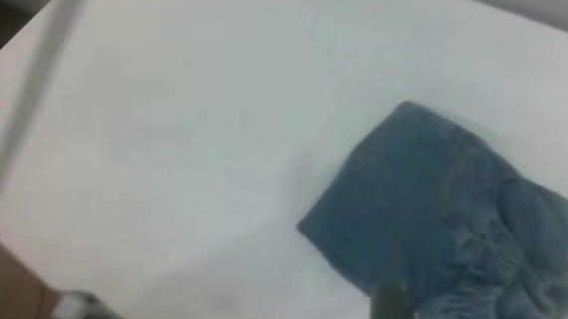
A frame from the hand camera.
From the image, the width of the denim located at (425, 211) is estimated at 17 cm.
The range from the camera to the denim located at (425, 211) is 61 cm.
